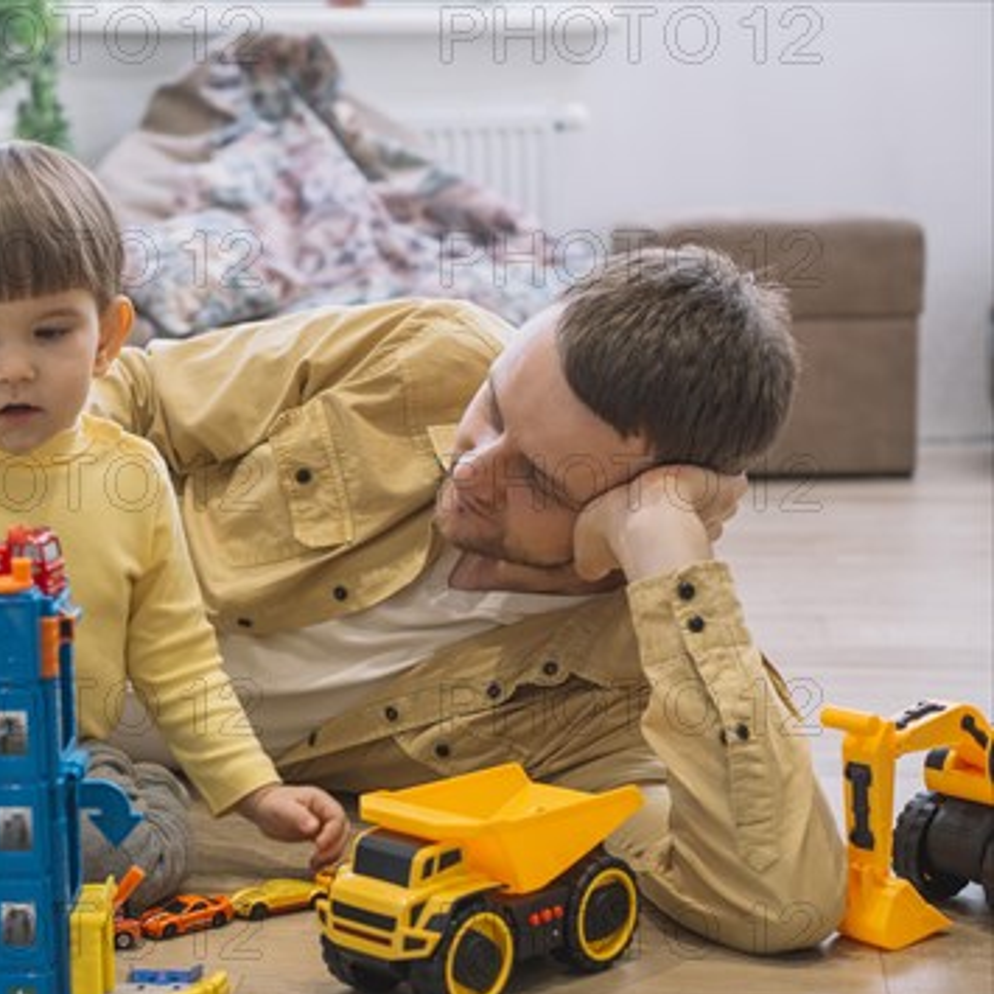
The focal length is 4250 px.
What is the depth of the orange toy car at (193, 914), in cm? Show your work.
Edges: (140, 925), (232, 904)
True size ~ 6.7 cm
Size in pixels = sqrt((232 - 140)**2 + (925 - 904)**2) = 94 px
Distance from the camera = focal length * true size / size in pixels = 4250 * 6.7 / 94 = 302.9 cm
